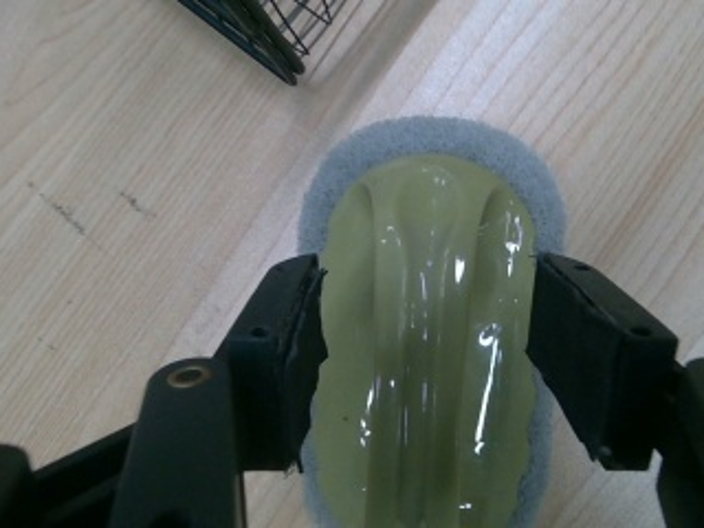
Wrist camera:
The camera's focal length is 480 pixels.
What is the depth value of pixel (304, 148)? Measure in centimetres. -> 16.6
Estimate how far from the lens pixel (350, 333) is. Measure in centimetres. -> 11.3
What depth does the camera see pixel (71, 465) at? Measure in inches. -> 2.6
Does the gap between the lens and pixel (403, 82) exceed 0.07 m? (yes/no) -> Yes
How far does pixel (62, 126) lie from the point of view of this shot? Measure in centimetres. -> 18.0
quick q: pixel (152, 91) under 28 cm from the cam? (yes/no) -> Yes
